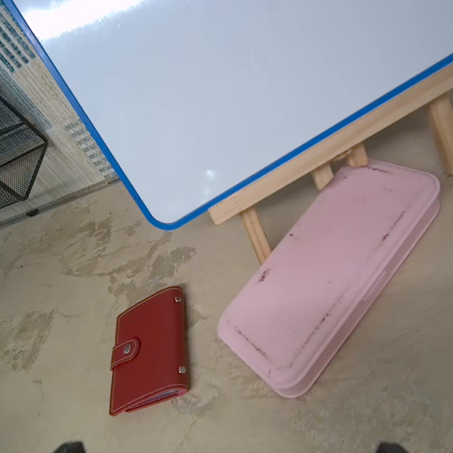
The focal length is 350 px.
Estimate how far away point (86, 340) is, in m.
0.407
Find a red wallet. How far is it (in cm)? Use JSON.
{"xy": [150, 379], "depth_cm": 30.9}
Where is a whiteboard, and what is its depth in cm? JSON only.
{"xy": [211, 66], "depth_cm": 25.2}
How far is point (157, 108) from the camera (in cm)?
26.4
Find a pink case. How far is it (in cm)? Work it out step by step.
Position in the image: (287, 324)
Edge pixels: (252, 368), (407, 168)
Size in pixels = sqrt((407 - 252)**2 + (368 - 168)**2) = 253 px
Real size ~ 20.0 cm
Distance from the camera = focal length * real size / size in pixels = 350 * 20.0 / 253 = 27.7 cm
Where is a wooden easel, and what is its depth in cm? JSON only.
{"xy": [430, 94], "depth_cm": 24.8}
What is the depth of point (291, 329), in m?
0.259
